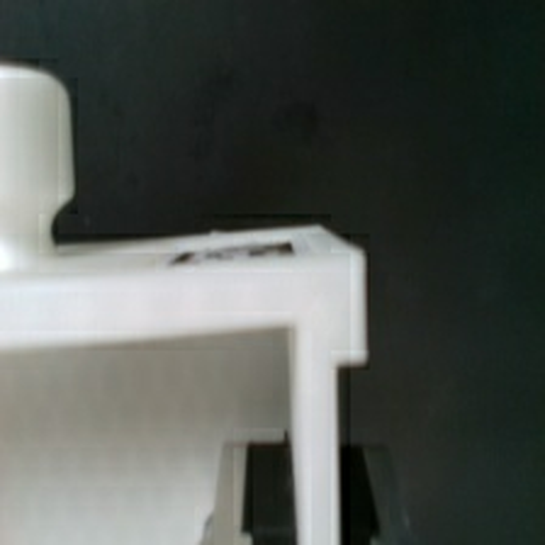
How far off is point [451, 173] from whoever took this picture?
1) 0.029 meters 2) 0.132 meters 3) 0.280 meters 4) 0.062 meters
2) 0.132 meters
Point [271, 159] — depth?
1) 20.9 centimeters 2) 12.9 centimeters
2) 12.9 centimeters
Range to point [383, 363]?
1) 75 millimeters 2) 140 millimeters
2) 140 millimeters
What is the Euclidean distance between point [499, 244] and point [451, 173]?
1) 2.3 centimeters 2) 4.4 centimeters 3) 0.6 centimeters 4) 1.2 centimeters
1) 2.3 centimeters
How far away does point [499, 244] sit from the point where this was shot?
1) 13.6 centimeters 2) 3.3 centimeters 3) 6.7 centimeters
1) 13.6 centimeters
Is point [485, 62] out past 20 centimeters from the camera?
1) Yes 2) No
2) No
